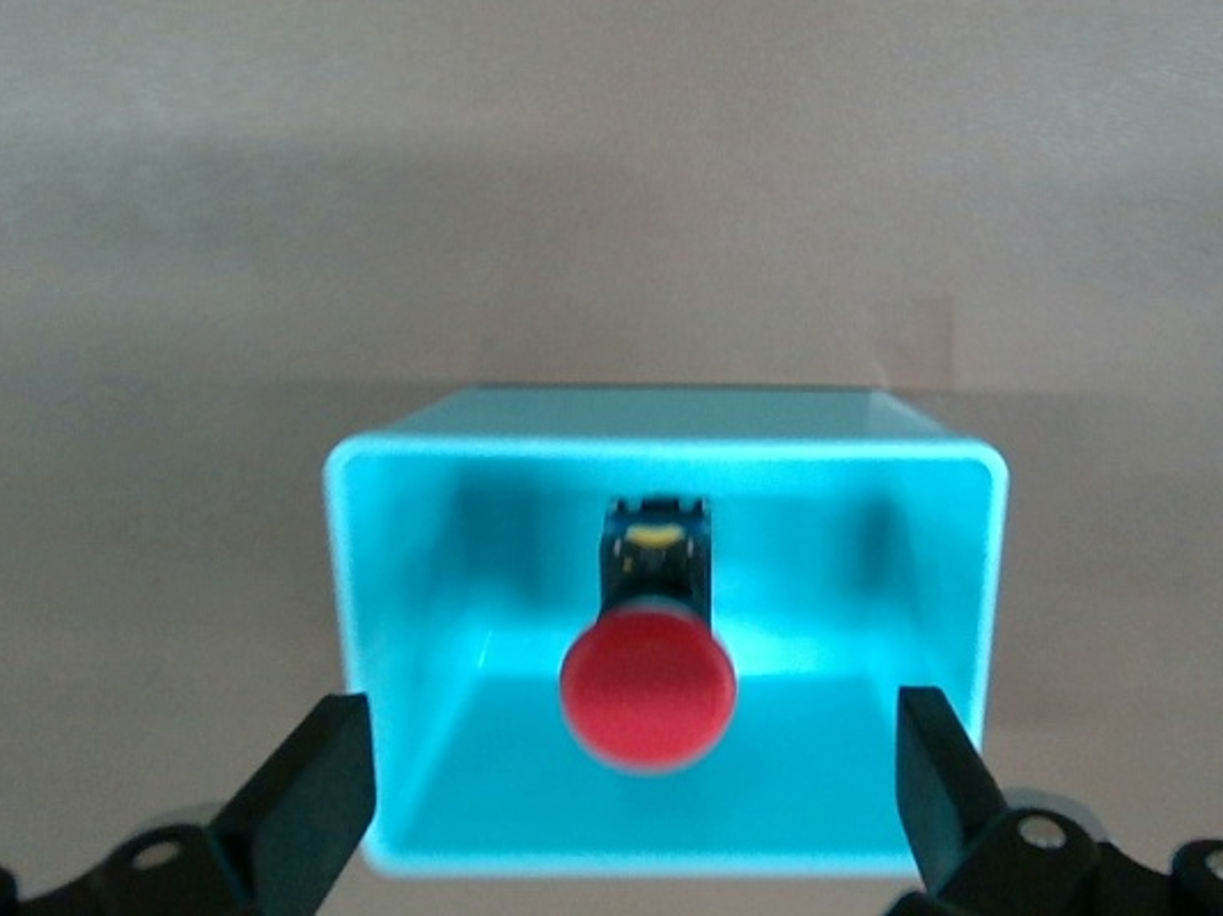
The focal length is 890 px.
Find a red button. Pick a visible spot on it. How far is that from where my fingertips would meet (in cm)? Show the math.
Where the fingertips would meet: pixel (639, 711), depth ≈ 16.4 cm
Red button: pixel (645, 676), depth ≈ 18.2 cm
Forward = object depth − fingertip depth = 18.2 − 16.4 = 1.8 cm
Right of the fingertips ≈ 0.0 cm
Down from the fingertips ≈ -0.1 cm
Total distance = √(forward² + right² + down²) = √(1.8² + 0.0² + (-0.1)²) = 1.8 cm
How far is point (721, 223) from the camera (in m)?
0.245
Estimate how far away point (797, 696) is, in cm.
26.8
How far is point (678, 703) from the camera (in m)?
0.182
